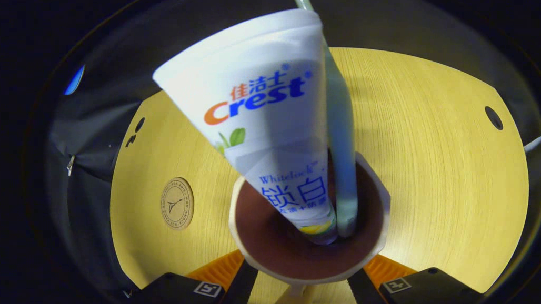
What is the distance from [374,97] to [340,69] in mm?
79

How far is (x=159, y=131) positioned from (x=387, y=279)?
1.503 ft

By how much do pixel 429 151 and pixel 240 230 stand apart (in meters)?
0.206

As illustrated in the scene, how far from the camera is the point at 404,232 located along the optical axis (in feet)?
0.357

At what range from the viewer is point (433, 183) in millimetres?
114

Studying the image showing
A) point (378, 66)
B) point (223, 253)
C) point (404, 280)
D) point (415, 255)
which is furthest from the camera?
point (378, 66)

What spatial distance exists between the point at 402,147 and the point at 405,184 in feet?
0.156

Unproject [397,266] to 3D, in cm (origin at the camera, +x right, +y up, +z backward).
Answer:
(8.1, -8.4, -6.2)

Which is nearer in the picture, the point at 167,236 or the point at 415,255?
the point at 415,255

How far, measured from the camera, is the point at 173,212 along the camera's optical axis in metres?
0.225

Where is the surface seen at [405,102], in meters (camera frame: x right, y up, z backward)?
(0.169, 0.081, -0.161)

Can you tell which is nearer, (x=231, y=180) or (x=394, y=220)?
(x=394, y=220)

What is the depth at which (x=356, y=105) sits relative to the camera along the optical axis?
0.184 meters

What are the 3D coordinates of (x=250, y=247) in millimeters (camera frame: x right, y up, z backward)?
(-12, -55, -75)

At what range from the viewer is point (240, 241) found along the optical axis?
0.073 metres

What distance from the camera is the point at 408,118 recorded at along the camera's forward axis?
6.00 inches

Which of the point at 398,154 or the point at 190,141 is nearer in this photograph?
the point at 398,154

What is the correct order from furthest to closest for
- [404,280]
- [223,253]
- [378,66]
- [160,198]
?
[160,198]
[378,66]
[223,253]
[404,280]

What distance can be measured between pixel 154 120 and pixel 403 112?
0.524 metres

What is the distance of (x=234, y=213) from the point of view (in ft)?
0.259

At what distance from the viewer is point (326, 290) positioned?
111mm

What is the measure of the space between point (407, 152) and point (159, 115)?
0.508 m

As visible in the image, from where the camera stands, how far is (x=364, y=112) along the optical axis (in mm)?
176
